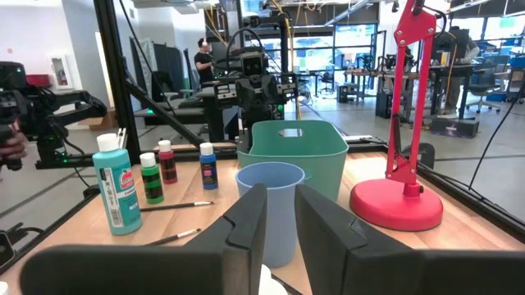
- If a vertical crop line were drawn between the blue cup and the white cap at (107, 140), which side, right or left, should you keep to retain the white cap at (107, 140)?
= left
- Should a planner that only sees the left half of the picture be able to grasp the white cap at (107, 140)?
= yes
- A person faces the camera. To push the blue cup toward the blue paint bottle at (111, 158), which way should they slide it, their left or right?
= right
